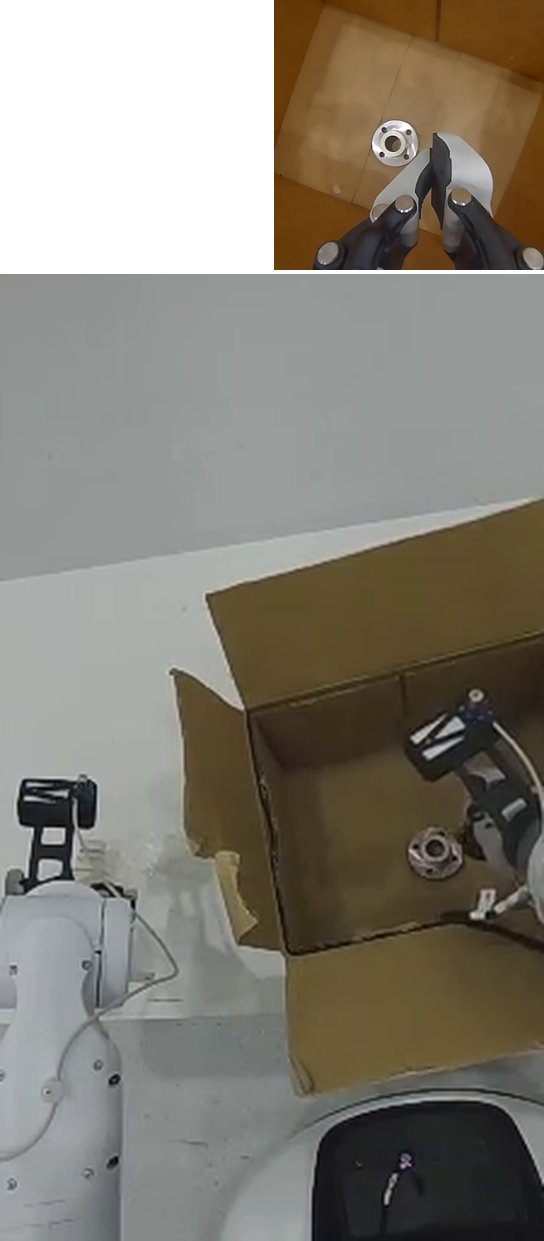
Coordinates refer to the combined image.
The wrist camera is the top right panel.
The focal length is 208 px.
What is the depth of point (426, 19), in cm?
20.3
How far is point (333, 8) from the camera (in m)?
0.242
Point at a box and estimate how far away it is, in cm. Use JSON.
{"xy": [512, 15], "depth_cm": 15.2}
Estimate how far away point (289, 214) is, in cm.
18.8
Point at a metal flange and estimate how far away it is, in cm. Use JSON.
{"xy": [393, 142], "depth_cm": 24.6}
